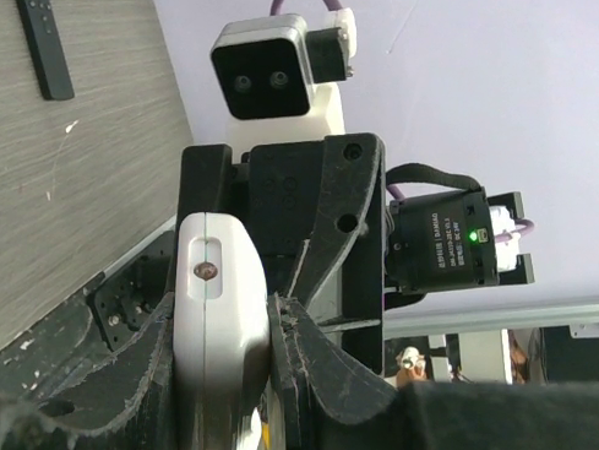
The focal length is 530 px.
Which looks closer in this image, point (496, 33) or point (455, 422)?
point (455, 422)

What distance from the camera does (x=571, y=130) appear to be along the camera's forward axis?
2.488 feet

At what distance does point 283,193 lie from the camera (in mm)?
237

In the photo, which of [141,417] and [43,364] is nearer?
[141,417]

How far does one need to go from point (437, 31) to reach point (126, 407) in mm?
762

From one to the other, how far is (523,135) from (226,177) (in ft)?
2.114

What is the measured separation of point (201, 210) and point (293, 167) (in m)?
0.045

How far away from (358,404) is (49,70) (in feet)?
1.729

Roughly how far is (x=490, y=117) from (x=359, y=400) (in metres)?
0.761

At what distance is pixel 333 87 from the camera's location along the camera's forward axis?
256mm

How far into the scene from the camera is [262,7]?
766 mm

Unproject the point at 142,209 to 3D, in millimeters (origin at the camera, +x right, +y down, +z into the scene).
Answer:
(-197, -20, 646)

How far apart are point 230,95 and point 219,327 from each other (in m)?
0.164

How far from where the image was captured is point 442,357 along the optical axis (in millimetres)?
1029

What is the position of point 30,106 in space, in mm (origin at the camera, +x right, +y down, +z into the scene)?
(-256, -113, 478)

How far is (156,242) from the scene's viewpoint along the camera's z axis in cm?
65.8

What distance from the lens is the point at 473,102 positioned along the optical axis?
2.515 ft

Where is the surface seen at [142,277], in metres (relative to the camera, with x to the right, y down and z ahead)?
(-0.180, 0.060, 0.591)

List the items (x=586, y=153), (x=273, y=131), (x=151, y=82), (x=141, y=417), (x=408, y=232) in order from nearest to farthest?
(x=141, y=417), (x=273, y=131), (x=408, y=232), (x=151, y=82), (x=586, y=153)

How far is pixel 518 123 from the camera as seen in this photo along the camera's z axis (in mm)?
766

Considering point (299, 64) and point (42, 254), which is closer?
point (299, 64)

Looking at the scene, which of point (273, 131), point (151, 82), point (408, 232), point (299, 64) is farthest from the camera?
point (151, 82)

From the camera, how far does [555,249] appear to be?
0.816 metres
